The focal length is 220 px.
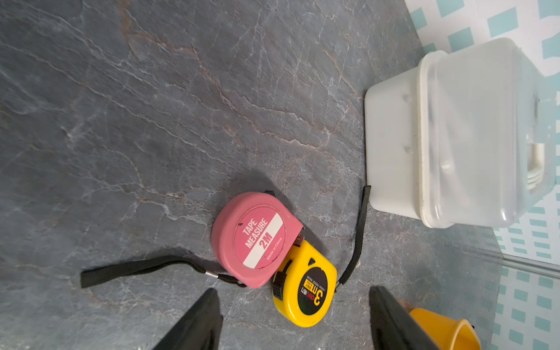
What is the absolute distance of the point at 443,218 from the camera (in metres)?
0.194

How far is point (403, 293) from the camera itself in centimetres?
31.3

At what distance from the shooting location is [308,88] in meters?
0.211

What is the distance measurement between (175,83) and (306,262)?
6.06 inches

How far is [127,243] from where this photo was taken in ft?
0.441

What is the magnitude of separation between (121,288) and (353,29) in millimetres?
301

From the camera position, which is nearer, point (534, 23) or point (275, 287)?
point (275, 287)

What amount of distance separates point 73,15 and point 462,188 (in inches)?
11.08

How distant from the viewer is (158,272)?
143mm

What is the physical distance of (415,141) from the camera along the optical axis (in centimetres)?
20.3

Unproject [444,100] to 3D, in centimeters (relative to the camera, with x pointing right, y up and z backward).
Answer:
(14.5, 6.1, -18.6)

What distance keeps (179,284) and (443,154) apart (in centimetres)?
23.0

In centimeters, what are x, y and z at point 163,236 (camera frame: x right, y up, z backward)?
(-7.3, -3.7, -14.5)

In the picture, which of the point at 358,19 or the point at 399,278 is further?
the point at 399,278

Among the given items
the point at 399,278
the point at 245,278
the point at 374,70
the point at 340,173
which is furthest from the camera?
the point at 399,278

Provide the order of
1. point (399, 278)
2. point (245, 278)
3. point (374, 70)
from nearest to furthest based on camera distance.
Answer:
1. point (245, 278)
2. point (374, 70)
3. point (399, 278)

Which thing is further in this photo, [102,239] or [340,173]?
[340,173]

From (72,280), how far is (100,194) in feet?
0.141

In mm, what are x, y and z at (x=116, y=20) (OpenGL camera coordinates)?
(-92, 82, -132)

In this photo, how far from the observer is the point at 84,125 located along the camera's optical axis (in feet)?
0.408

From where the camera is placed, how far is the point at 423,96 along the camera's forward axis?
0.194 m

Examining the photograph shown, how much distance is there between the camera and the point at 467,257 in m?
0.476

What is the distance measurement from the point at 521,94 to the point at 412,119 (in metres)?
0.077
